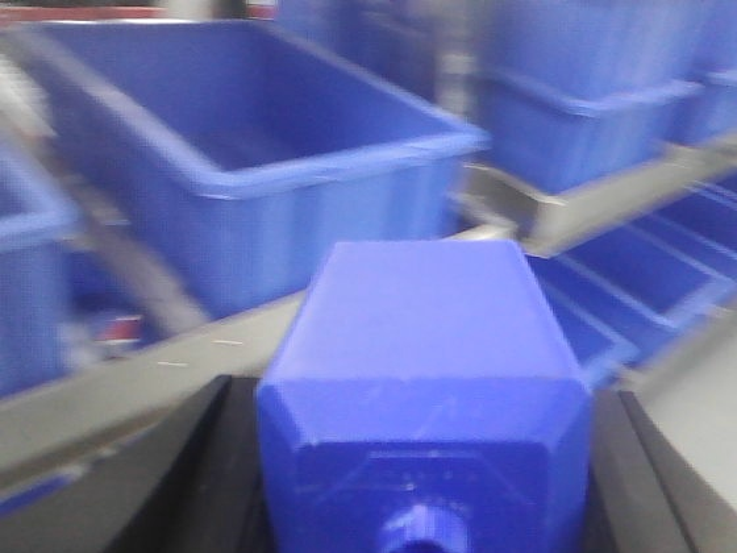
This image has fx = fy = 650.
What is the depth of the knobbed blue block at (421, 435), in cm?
8.7
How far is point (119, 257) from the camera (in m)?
0.740
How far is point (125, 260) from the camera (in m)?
0.737
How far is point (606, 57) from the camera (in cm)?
88.5
